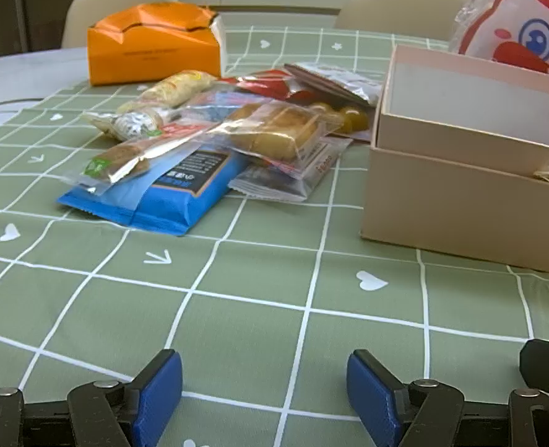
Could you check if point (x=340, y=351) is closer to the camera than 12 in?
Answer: yes
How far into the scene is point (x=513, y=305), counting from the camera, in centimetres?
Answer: 19.2 cm
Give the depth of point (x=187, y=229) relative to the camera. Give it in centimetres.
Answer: 24.4 cm
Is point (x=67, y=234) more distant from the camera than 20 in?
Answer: no
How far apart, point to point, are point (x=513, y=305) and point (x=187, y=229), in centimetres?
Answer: 16.9 cm
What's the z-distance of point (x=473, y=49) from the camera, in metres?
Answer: 0.404 m
